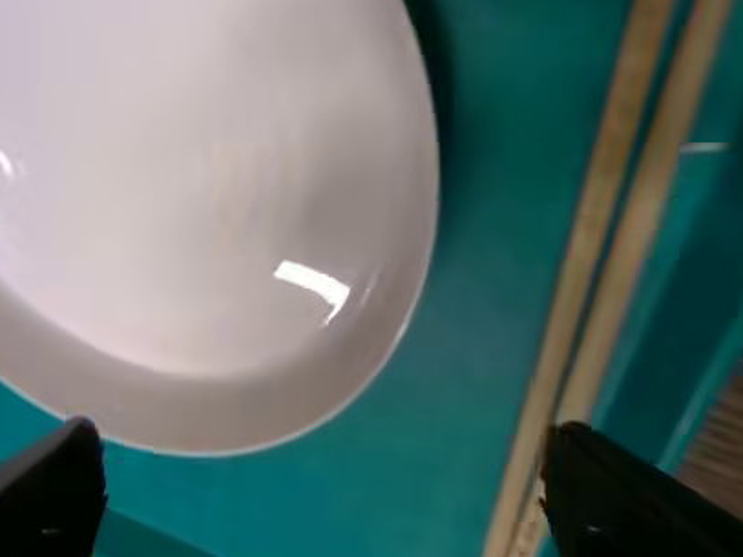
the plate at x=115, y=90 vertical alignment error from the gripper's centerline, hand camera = Up by 40 mm.
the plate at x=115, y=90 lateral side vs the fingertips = Left.
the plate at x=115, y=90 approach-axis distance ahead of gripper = 92 mm.
